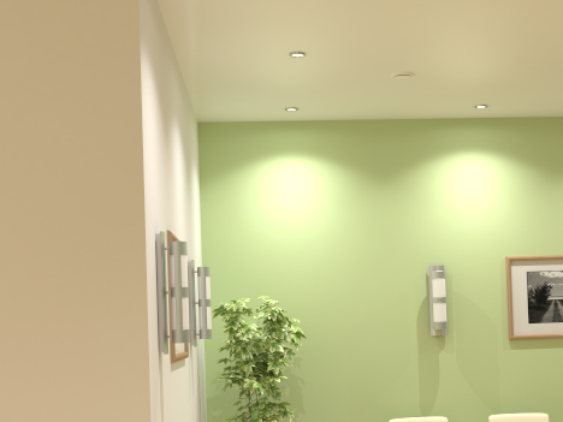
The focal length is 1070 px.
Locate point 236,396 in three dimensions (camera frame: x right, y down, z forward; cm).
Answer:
(-37, 151, 864)

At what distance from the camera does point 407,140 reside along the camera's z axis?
890cm

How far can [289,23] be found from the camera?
6099 mm

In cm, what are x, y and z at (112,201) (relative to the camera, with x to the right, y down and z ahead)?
(-72, -4, 469)

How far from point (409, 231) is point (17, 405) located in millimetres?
4807

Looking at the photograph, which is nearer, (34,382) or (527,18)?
(34,382)

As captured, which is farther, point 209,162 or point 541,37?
point 209,162

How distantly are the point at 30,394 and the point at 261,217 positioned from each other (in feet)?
14.4

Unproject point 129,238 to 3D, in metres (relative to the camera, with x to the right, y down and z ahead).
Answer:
(-0.65, 0.12, 4.67)

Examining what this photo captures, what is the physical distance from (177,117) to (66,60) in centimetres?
200

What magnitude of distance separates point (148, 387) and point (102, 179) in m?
0.92

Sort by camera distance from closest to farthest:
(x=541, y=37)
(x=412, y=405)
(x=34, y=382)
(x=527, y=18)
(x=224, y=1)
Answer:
(x=34, y=382)
(x=224, y=1)
(x=527, y=18)
(x=541, y=37)
(x=412, y=405)

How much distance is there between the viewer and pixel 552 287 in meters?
8.77

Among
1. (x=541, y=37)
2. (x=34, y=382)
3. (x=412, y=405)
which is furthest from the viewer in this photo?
(x=412, y=405)

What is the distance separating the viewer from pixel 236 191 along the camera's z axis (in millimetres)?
8827

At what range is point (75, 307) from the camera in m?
4.63

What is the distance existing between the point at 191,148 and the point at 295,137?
1.17 meters

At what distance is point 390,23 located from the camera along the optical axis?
6.12m

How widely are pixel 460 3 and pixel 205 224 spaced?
11.9 ft

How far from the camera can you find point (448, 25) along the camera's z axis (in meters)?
6.18

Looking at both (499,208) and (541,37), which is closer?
(541,37)

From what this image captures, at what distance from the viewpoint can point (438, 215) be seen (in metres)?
8.83

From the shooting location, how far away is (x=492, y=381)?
8690 millimetres
